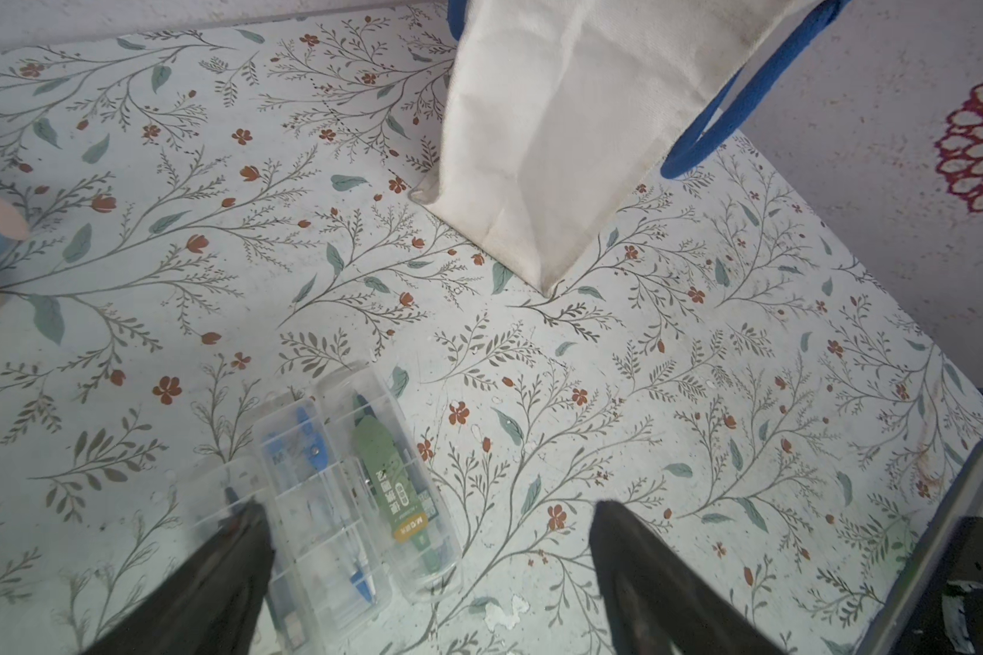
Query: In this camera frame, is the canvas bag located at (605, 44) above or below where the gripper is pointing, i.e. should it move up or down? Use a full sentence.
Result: In the camera picture, the jaws need to travel toward the canvas bag by going up.
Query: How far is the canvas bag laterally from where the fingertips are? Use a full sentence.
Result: The TCP must translate sideways to align with the canvas bag, by 8.6 cm right.
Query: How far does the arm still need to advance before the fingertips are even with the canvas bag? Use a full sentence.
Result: Only counting the approach direction, the canvas bag is forward of the fingertip plane by 18.0 cm.
